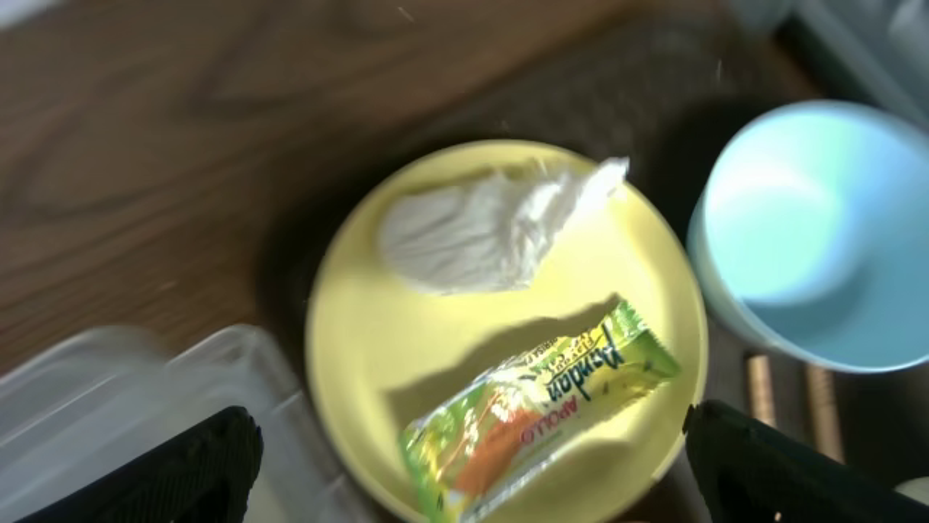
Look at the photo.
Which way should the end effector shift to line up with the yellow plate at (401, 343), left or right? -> left
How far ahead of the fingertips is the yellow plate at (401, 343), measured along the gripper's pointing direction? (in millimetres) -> approximately 121 mm
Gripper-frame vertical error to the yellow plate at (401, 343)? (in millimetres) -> 67 mm down
